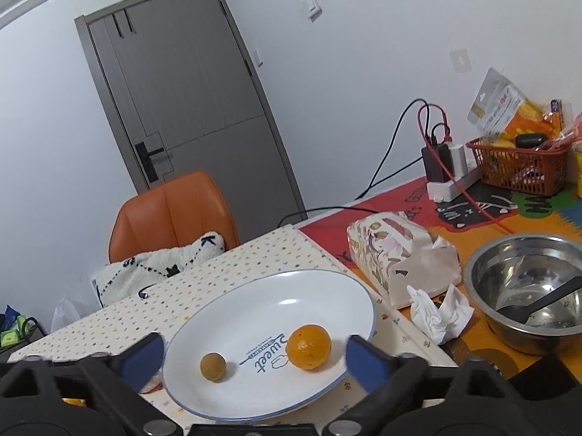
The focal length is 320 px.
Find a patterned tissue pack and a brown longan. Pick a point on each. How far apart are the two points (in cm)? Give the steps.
Patterned tissue pack: at (400, 253), depth ≈ 28.1 cm
Brown longan: at (213, 366), depth ≈ 28.2 cm
Offset across the image ≈ 20.7 cm
Depth offset = 28.2 - 28.1 = 0.1 cm
Straight-line distance = √(offset across the image² + depth offset²) = √(20.7² + 0.1²) = 20.7 cm
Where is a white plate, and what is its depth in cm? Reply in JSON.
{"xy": [244, 317], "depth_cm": 35.8}
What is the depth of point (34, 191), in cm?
149.0
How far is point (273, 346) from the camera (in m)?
0.308
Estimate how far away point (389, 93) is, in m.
0.776
